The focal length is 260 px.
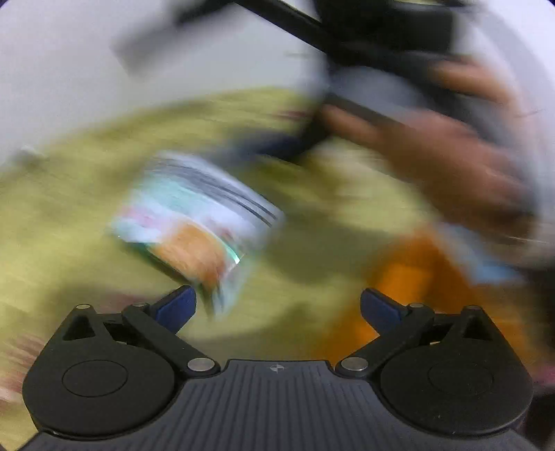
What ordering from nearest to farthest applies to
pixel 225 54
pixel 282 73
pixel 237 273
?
pixel 237 273 < pixel 225 54 < pixel 282 73

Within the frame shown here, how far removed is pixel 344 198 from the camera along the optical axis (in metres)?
0.294

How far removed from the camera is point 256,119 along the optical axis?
0.337m

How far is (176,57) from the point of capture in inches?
8.95

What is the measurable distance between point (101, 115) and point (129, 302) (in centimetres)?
19.9

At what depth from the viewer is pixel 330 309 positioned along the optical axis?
0.206 m

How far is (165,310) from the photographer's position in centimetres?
10.2

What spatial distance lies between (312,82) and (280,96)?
0.346ft

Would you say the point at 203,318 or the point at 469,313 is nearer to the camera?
the point at 469,313

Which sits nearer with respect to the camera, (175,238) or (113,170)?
(175,238)

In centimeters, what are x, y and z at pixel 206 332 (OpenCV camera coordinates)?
(-4.9, 7.3, 16.5)

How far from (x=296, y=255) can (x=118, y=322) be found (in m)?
0.167

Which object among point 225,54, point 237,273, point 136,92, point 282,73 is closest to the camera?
point 237,273

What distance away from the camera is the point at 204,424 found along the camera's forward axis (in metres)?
0.040

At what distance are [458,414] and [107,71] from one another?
12.41 inches

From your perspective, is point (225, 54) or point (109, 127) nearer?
point (109, 127)

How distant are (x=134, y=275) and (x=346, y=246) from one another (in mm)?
193

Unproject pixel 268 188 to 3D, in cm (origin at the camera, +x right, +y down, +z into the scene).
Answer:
(-1.0, -4.0, 26.4)

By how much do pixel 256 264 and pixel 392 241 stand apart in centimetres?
16.7

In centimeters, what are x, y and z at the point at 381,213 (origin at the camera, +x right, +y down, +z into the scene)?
(12.7, -1.7, 30.3)

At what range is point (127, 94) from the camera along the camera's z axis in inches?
8.64

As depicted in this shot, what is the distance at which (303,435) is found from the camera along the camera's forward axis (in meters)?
0.038

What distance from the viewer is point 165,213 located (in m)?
0.164
